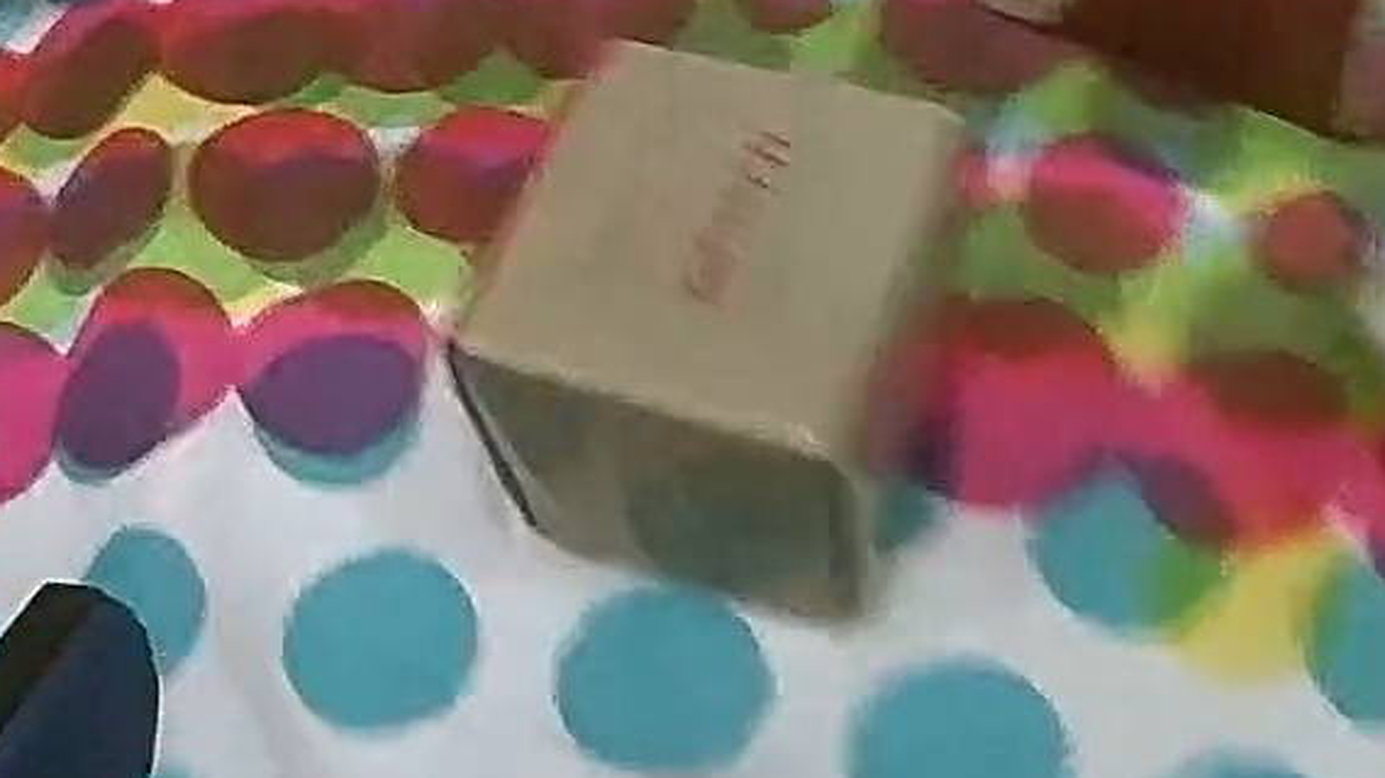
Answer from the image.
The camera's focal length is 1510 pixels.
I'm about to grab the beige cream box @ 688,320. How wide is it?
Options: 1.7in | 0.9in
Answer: 1.7in
